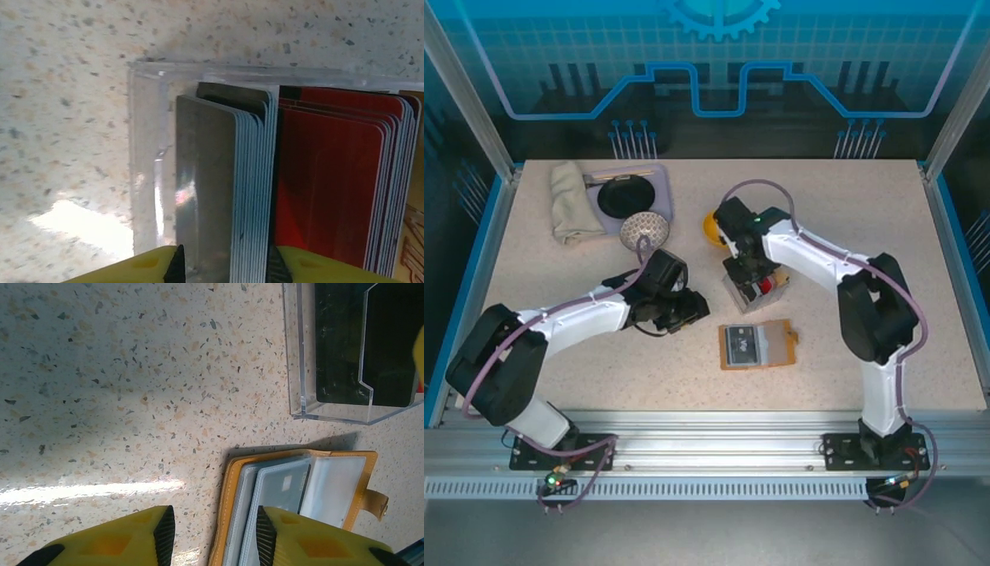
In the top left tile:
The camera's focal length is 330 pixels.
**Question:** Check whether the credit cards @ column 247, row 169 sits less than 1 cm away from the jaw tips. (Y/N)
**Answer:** N

